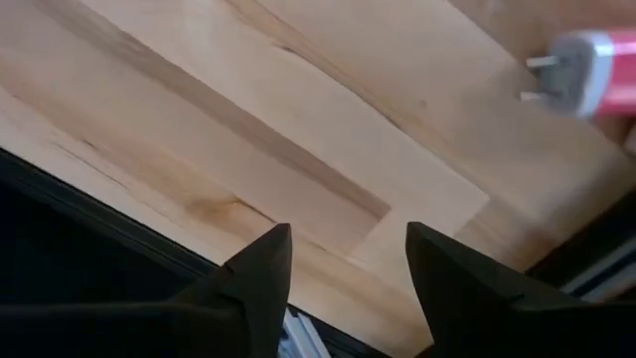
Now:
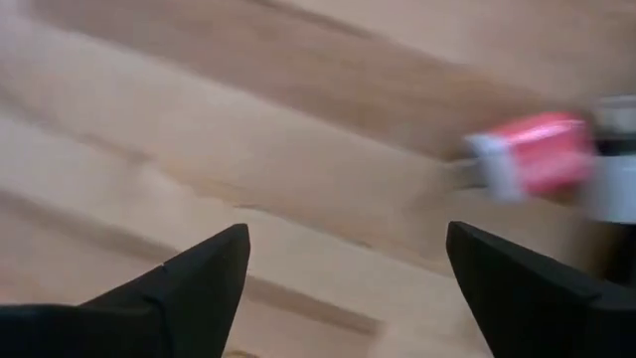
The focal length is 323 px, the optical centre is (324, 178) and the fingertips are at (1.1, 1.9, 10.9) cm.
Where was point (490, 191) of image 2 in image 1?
[559, 102]
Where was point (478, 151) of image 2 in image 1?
[578, 50]
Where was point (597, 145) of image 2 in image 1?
out of view
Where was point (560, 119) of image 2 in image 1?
out of view
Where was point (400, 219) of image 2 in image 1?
[449, 109]
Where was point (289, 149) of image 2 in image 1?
out of view
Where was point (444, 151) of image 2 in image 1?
[530, 48]
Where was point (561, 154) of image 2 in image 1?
out of view
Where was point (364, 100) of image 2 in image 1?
out of view
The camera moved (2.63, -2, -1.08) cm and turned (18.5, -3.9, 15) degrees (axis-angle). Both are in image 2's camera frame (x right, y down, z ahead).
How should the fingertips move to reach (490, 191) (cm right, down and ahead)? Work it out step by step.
In image 1: (559, 102)
Lens distortion: small
Without the rotation = (559, 102) rotated by (-18.5, 3.9, -15) degrees = (566, 145)
Parallax in x = 566 − 490 = 76 px
Pixels from centre = 566 − 324 = 242 px
Depth = (focal length × move right − pixels from centre × move ahead) ÷ parallax = (323 × 2.63 − 242 × (-1.08)) ÷ 76 = (849.49 − (-261.36)) ÷ 76 = 1110.85 ÷ 76 = 14.6 cm
Right of the camera = (x − centre x) × depth ÷ focal length = (490 − 324) × 14.6 ÷ 323 = 7.5 cm
Down from the camera = (y − centre y) × depth ÷ focal length = (191 − 178) × 14.6 ÷ 323 = 0.6 cm
From the fingertips = (right, down, depth) − fingertips = (7.5, 0.6, 14.6) − (1.1, 1.9, 10.9) = (6.4, -1.3, 3.7) cm
Between the fingers? no
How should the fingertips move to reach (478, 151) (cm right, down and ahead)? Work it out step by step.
In image 1: (578, 50)
Lens distortion: small
Without the rotation = (578, 50) rotated by (-18.5, 3.9, -15) degrees = (560, 96)
Parallax in x = 560 − 478 = 82 px
Pixels from centre = 560 − 324 = 236 px
Depth = (focal length × move right − pixels from centre × move ahead) ÷ parallax = (323 × 2.63 − 236 × (-1.08)) ÷ 82 = (849.49 − (-254.88)) ÷ 82 = 1104.37 ÷ 82 = 13.5 cm
Right of the camera = (x − centre x) × depth ÷ focal length = (478 − 324) × 13.5 ÷ 323 = 6.4 cm
Down from the camera = (y − centre y) × depth ÷ focal length = (151 − 178) × 13.5 ÷ 323 = -1.1 cm
From the fingertips = (right, down, depth) − fingertips = (6.4, -1.1, 13.5) − (1.1, 1.9, 10.9) = (5.3, -3.0, 2.6) cm
Between the fingers? no
